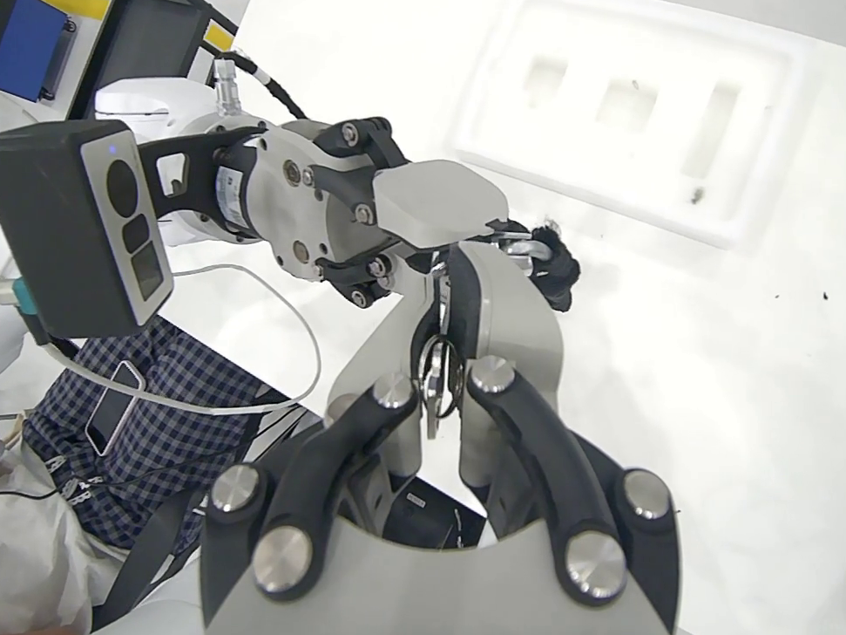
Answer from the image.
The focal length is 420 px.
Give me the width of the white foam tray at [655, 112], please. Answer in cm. 22.6 cm
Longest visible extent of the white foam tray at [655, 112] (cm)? 32.5 cm
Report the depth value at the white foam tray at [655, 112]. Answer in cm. 41.4 cm
